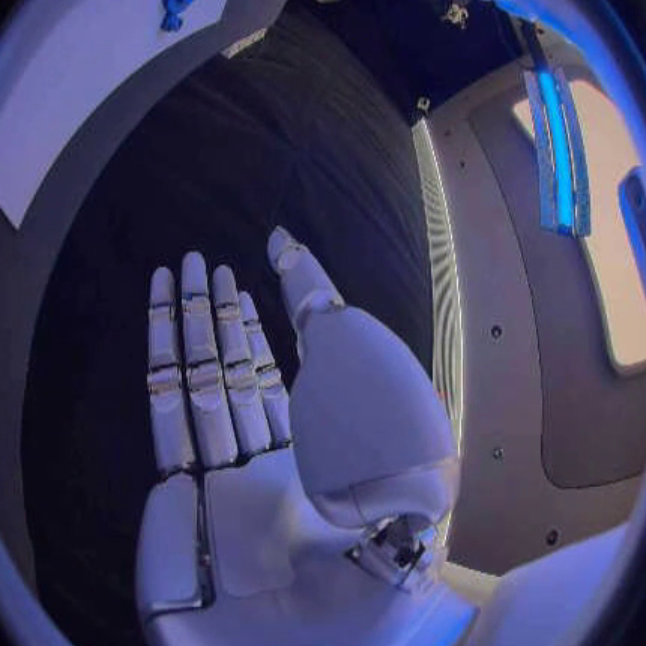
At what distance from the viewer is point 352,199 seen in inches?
41.17

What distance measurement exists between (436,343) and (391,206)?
918mm

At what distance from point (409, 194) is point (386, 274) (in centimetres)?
92.1

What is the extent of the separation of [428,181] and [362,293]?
1.722 metres

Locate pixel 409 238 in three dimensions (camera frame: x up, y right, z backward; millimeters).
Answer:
(529, 679, -1464)

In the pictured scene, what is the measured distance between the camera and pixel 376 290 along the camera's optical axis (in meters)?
1.089

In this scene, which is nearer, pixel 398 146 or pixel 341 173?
pixel 341 173

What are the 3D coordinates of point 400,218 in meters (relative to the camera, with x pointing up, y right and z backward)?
(0.630, 0.592, -1.408)

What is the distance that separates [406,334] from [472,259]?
943 mm

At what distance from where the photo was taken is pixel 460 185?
5.264ft

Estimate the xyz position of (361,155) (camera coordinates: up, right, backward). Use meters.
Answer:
(0.897, 0.270, -1.180)

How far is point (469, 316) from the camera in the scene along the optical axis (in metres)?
1.443

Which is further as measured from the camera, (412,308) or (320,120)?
(412,308)

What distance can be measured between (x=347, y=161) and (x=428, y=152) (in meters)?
1.658

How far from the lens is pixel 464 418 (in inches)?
51.16

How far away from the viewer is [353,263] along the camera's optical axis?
0.987 m

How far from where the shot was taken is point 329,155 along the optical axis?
966 millimetres

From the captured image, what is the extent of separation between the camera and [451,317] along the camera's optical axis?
59.41 inches

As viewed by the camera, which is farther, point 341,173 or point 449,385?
point 449,385

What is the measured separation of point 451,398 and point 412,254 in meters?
0.935

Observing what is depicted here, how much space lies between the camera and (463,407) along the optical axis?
1.330 m
